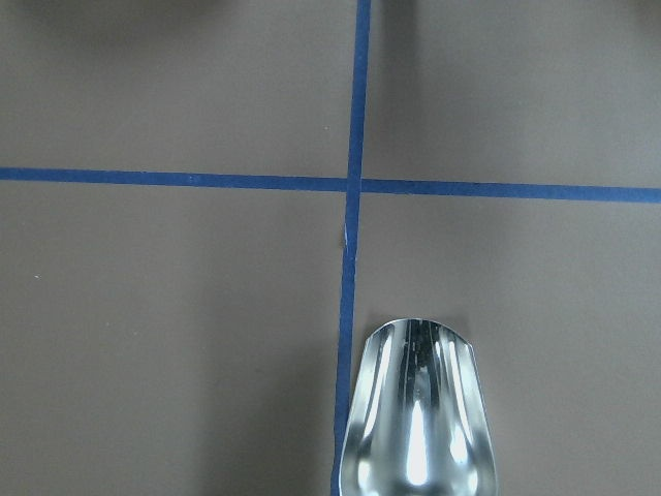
How far from the camera would you say the point at (513,173) is? Tell me briefly. The depth of the point at (513,173) is 340 mm.
Measure how far the scoop @ (418,413) and the point at (246,25) are from each other. Tell me briefly. From the scoop @ (418,413) to the point at (246,25) it is 308 mm.
Q: distance between the point at (513,173) and the point at (617,80)? Tell me briefly. As the crow flies, the point at (513,173) to the point at (617,80) is 97 mm.
